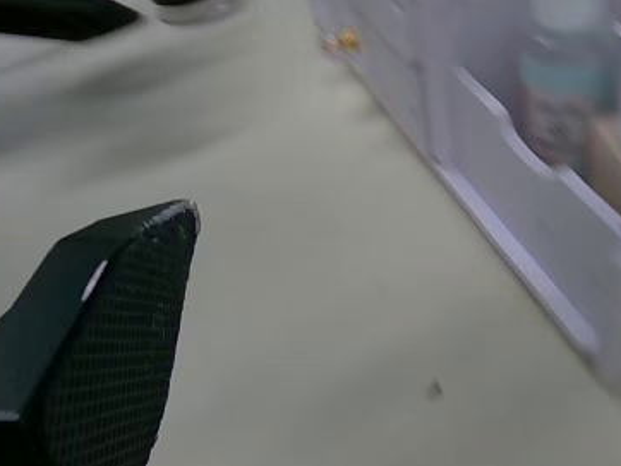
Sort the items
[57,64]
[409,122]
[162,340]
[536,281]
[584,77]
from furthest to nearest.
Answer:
[57,64]
[409,122]
[536,281]
[584,77]
[162,340]

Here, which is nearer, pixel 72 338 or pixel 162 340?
pixel 72 338

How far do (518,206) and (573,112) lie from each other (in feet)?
0.130

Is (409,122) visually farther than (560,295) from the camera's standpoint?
Yes

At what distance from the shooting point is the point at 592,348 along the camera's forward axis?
225 mm

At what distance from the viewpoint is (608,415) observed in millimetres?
218

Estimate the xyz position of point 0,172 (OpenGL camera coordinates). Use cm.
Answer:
(-16.6, 3.3, -37.1)

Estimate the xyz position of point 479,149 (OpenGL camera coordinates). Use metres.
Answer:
(0.064, 0.032, -0.252)

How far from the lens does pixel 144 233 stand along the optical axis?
0.080 metres

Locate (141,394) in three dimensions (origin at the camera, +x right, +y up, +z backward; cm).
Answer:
(-1.9, -1.9, -8.2)

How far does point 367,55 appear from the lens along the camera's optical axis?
1.012 feet

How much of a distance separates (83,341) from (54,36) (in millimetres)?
310

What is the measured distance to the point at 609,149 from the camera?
197 millimetres

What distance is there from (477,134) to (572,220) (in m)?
0.057

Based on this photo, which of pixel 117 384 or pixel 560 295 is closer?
pixel 117 384

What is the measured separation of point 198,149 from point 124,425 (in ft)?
0.932

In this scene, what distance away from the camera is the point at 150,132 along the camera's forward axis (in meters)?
0.369

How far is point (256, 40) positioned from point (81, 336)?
369mm

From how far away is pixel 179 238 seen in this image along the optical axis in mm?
92

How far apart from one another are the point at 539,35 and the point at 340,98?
0.157 meters

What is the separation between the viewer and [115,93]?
15.76 inches

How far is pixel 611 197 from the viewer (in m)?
0.203

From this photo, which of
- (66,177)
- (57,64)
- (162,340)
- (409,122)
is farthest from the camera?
(57,64)
